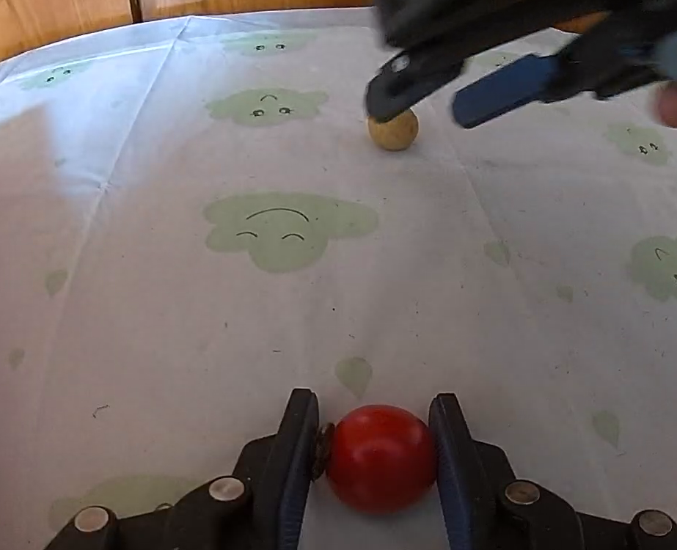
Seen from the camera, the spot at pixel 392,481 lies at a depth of 0.10 m.
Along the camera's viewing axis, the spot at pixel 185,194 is 0.19 m out.
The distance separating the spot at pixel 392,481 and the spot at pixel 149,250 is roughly 0.12 m.
